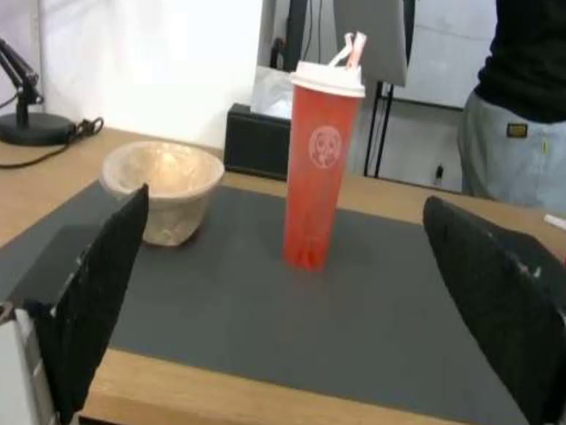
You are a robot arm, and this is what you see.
How far away from the viewer does the surface at (77, 31) sit? No need to be exact.
83cm
Tell me the distance from the viewpoint to the surface at (553, 145). No need to be exact.
100cm
For this image, determine the depth of the surface at (353, 337). No need to be exact.
37cm
Let me know the depth of the surface at (496, 268). No need to be exact.
10cm
How much farther from the camera is the surface at (231, 268) than the surface at (547, 400)? No need to be exact.
34cm
If I'm looking through this camera, how far away is the surface at (1, 87)? No need to be exact.
82cm
Estimate, in the real 3D scene, the distance from the surface at (1, 87) to the surface at (553, 145). No need to be exact.
144cm
